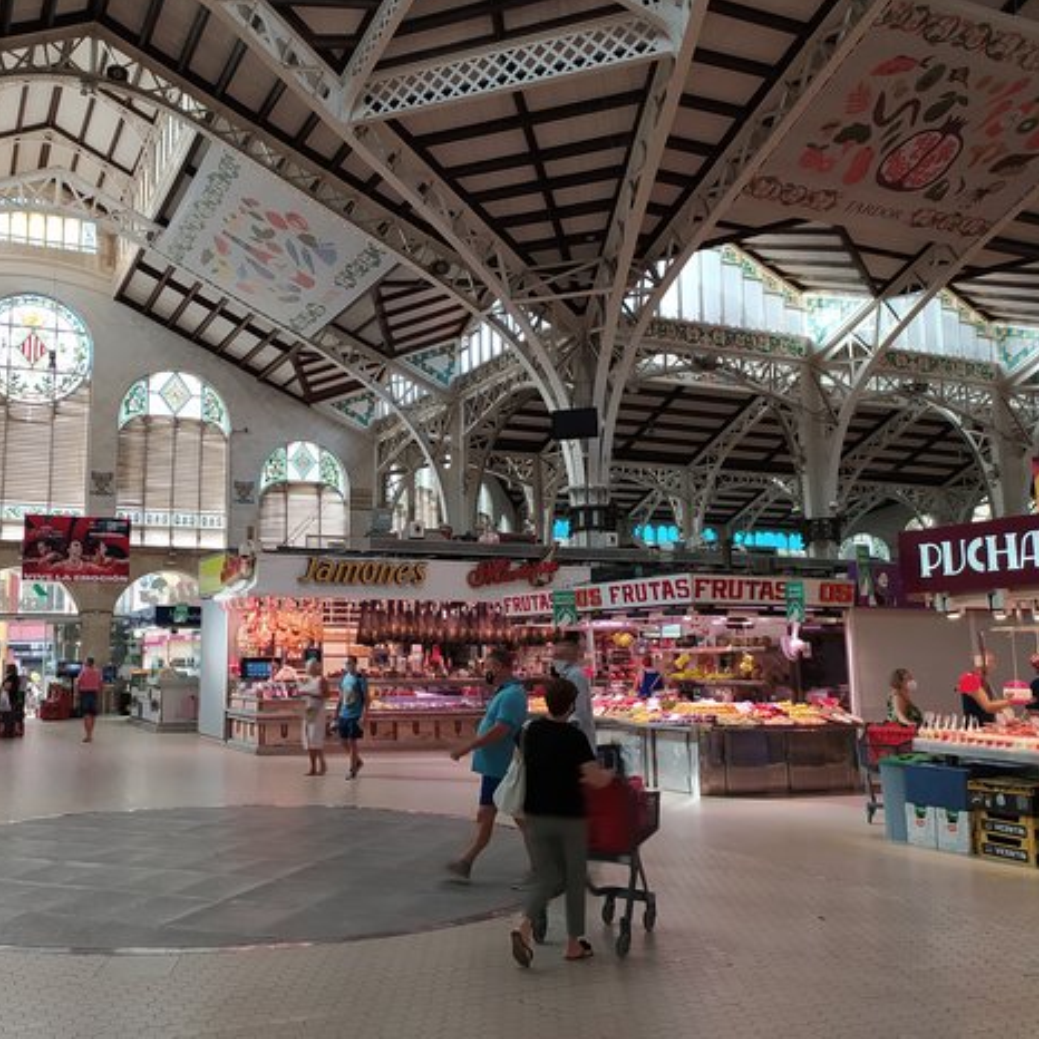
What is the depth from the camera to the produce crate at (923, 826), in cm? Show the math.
Edge pixels: (921, 806), (921, 847)
True span parallel to the image plane ≈ 33.2 cm
Span in pixels = 847 − 806 = 41 px
Focal length ≈ 1010 px
Depth = focal length × true span / span in pixels = 1010 × 33.2 / 41 = 817.9 cm
